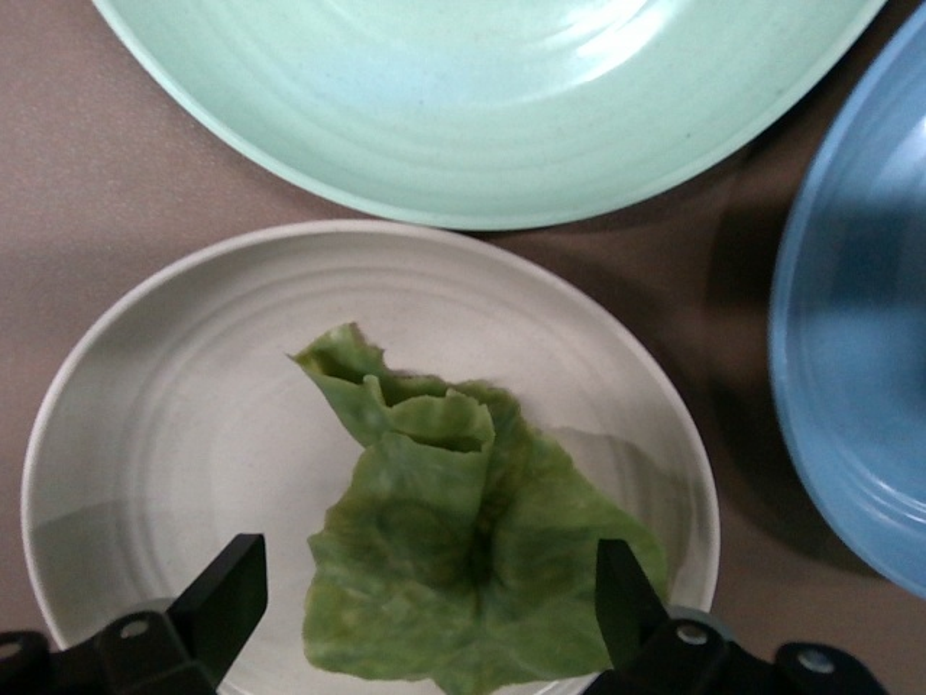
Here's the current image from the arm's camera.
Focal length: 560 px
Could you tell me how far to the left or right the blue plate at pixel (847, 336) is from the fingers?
Just about 121 mm to the right.

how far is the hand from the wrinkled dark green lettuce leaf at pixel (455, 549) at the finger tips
It's 10 mm.

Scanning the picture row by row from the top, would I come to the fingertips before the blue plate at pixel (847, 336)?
No.

